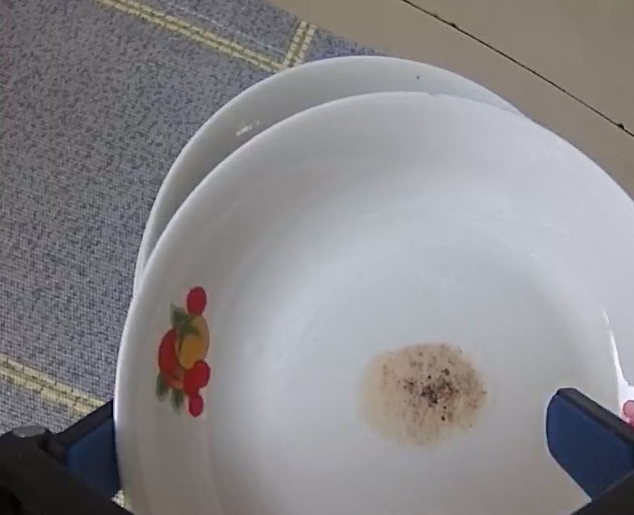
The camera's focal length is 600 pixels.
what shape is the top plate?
the top plate is round.
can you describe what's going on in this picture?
two white dishes are stacked slightly off-center, and the top one has a fruit design near its rim and a brownish speckled patch in the middle. a bluish-grey woven surface with yellowish stripes is on the left, and a plain beige surface is in the top right. dark gripper parts with blue pads show at the lower left and right.
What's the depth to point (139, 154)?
8.2 in
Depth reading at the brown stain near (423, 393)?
7.1 in
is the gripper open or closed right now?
the gripper is open, with its two jaws spread wide apart.
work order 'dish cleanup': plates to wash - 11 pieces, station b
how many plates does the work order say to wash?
11 pieces
